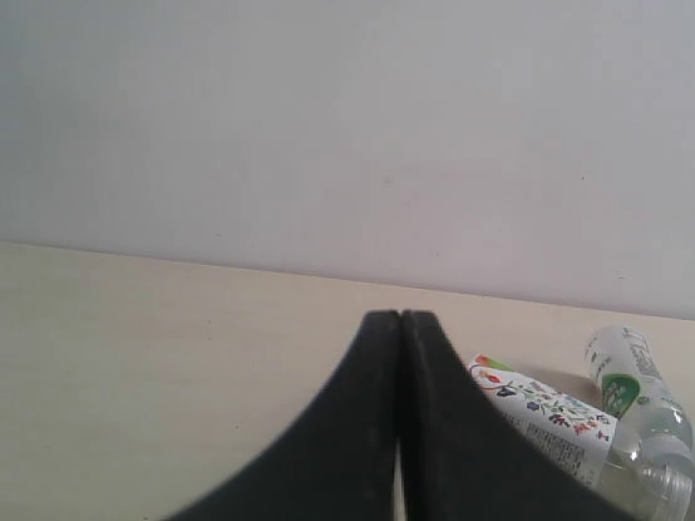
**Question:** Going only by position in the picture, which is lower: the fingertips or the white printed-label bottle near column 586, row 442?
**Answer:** The white printed-label bottle near column 586, row 442.

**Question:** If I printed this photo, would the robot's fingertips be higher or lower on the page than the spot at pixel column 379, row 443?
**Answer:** Higher.

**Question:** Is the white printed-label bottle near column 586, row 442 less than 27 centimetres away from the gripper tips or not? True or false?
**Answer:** False.

